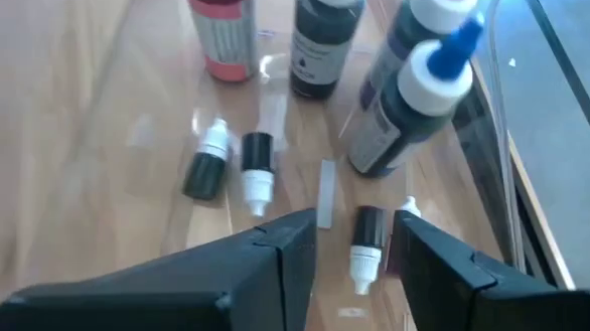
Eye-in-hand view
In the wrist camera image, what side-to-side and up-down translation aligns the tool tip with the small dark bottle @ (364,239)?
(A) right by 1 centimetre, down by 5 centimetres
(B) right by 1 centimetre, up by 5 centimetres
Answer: A
